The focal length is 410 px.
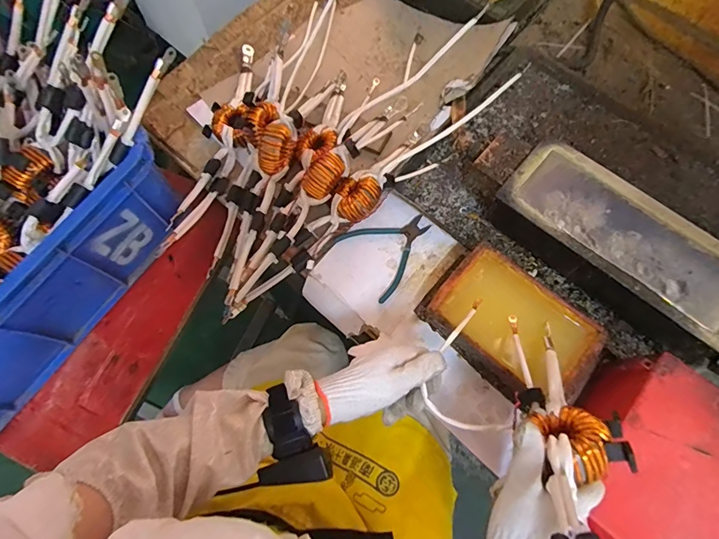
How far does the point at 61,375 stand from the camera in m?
0.65

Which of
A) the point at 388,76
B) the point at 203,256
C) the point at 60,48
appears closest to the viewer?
the point at 60,48

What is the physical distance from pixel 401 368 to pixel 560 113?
22.86 inches

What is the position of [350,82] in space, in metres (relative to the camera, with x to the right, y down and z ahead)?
(-0.018, -0.364, 0.789)

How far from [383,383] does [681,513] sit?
0.33m

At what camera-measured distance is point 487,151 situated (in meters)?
0.61

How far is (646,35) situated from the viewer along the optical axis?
2.644 ft

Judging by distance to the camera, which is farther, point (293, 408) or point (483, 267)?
point (483, 267)

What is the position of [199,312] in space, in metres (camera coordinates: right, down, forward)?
(-0.570, 0.153, 1.443)

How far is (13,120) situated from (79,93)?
5.08 inches

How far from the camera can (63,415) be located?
63.1 centimetres

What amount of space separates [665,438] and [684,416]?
34 mm

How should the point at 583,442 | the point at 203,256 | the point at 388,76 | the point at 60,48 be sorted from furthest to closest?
the point at 388,76
the point at 203,256
the point at 60,48
the point at 583,442

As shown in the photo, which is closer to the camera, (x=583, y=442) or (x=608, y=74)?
(x=583, y=442)

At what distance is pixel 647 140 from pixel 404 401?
0.64m

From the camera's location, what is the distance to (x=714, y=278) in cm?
53.2

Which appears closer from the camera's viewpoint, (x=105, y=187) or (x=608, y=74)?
(x=105, y=187)

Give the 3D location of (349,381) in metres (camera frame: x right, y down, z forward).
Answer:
(-0.010, 0.115, 0.416)

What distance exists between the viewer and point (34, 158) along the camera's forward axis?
0.54 metres

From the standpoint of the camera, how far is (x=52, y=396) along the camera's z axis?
0.64 m

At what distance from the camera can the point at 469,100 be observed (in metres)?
0.71

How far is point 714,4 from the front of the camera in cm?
72.7

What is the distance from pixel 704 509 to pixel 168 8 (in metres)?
1.82
